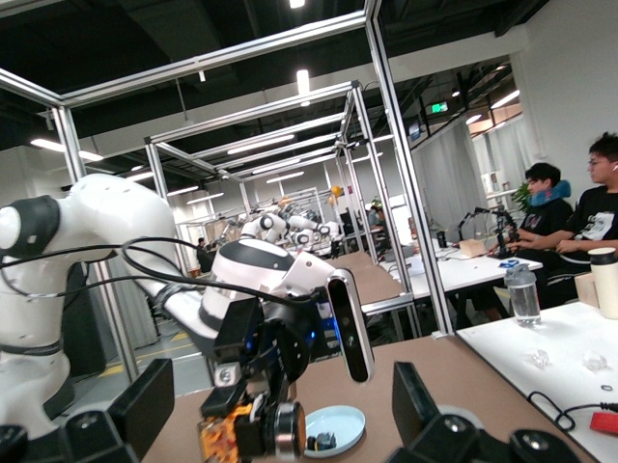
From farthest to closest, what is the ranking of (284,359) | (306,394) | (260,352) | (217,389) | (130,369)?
(130,369), (306,394), (284,359), (260,352), (217,389)

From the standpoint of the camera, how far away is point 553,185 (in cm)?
249.2

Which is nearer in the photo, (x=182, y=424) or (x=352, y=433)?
(x=352, y=433)

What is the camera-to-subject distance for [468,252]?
2.492 m

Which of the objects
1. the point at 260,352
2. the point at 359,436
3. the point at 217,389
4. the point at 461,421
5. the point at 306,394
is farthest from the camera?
the point at 306,394

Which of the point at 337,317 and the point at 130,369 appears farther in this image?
the point at 130,369

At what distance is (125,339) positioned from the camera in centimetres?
129.2

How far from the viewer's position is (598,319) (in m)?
1.110

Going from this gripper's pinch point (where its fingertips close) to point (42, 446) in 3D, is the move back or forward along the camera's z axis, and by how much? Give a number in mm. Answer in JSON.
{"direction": "back", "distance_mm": 59}

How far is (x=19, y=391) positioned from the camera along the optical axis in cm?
64.0

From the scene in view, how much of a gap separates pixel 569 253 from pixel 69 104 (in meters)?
2.608

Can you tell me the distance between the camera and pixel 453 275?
2123mm

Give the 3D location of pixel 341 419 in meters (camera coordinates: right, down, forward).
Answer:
(0.075, 0.467, 0.932)

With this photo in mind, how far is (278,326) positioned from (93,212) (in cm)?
36.1

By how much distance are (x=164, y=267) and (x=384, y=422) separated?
660 millimetres

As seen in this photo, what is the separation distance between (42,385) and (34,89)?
0.985m

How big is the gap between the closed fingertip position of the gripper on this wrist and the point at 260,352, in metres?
0.189

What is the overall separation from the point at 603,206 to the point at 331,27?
74.21 inches

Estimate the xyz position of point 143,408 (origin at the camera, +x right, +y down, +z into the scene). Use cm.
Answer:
(-5.5, 5.8, 12.2)

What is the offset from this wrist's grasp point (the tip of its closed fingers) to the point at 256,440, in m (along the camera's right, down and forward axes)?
(-0.032, 0.104, 0.128)

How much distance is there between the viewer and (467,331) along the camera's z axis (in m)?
1.285

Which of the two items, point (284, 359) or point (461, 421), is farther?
point (284, 359)

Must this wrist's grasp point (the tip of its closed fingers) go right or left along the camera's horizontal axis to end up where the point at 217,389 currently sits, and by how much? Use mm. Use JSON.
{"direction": "left", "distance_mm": 68}

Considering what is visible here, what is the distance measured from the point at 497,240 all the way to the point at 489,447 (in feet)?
8.004

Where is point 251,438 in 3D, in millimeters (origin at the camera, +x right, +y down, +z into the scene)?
(-47, 162, 292)

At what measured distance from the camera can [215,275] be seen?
0.449 metres

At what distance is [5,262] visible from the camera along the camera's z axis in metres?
0.557
